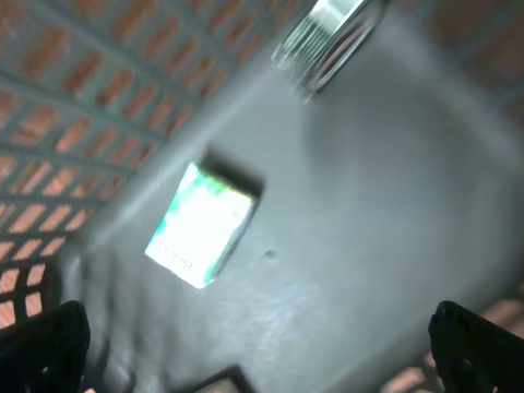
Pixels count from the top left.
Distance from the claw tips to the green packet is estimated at 158 mm.
